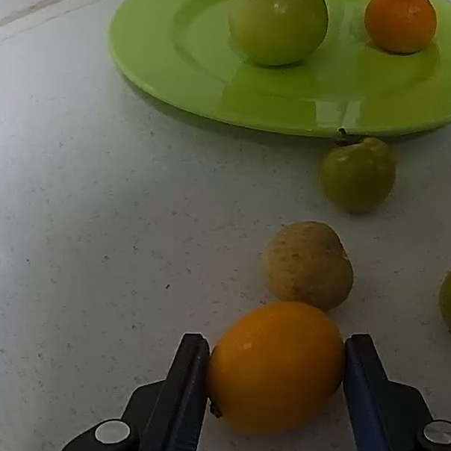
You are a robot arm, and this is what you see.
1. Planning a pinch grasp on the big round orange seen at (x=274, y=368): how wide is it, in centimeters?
3.7cm
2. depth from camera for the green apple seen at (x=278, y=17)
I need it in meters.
0.201m
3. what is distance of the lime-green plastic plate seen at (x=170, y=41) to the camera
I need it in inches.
9.1in
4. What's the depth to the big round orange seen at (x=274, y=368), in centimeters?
10.6cm
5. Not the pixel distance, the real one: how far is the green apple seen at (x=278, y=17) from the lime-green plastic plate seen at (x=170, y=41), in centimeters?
6.6cm
